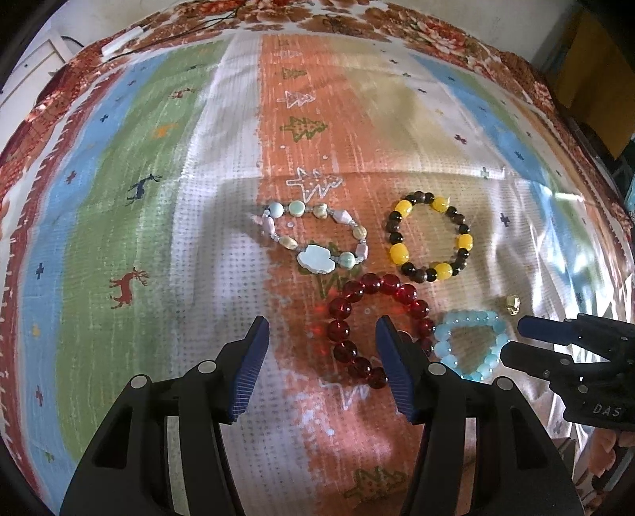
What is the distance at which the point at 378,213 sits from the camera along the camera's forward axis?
17.6 cm

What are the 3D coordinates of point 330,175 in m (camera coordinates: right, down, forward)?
(0.006, -0.068, 0.184)

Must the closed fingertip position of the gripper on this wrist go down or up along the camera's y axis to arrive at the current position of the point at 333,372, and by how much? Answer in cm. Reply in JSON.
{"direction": "down", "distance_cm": 2.8}

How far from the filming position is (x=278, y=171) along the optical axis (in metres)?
0.180

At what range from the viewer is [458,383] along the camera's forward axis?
2.55 inches

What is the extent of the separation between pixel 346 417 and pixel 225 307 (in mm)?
95

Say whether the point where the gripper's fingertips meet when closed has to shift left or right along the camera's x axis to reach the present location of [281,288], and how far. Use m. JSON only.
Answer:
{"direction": "left", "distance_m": 0.024}

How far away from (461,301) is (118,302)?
0.795ft

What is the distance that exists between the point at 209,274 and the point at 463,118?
37.4 centimetres

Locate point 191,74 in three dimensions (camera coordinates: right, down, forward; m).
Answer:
(-0.186, -0.266, 0.232)

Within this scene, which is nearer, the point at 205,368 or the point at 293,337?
the point at 205,368

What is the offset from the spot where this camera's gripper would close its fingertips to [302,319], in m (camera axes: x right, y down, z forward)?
(-0.011, -0.002, 0.009)

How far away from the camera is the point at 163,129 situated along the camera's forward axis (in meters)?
0.184

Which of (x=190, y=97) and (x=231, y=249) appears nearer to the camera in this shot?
(x=231, y=249)

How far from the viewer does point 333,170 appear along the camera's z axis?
0.614ft

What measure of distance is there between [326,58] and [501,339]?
420 mm

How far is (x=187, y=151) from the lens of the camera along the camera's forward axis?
6.88 inches

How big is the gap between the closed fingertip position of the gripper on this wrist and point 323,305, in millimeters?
17

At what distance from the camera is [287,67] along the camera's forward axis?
25.4 centimetres

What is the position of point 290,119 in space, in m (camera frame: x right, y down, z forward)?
(-0.030, -0.139, 0.207)

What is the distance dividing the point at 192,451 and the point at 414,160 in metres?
0.249

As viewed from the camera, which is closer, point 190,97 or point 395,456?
point 395,456

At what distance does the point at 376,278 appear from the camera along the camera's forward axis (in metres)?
0.150

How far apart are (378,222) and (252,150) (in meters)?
0.120

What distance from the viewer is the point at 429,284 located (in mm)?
160

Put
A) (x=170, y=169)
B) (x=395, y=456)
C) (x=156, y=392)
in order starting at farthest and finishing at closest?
(x=170, y=169)
(x=395, y=456)
(x=156, y=392)

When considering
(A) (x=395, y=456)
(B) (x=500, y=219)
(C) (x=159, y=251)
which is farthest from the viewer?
(B) (x=500, y=219)
